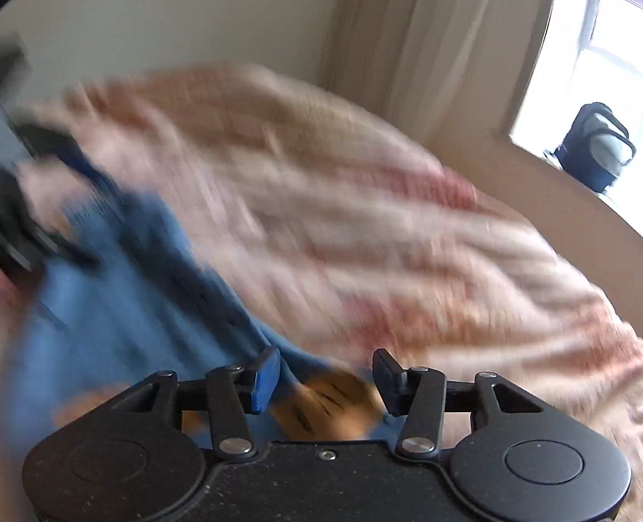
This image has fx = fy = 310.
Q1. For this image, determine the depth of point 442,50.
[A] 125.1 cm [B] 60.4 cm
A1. [A]

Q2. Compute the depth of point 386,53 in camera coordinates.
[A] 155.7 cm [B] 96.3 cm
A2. [A]

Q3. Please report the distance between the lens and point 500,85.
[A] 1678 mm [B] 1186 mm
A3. [B]

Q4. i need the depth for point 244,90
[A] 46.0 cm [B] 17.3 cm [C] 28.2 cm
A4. [A]

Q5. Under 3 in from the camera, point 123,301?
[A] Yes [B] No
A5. [B]

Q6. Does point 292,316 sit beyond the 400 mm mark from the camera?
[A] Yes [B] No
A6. [B]

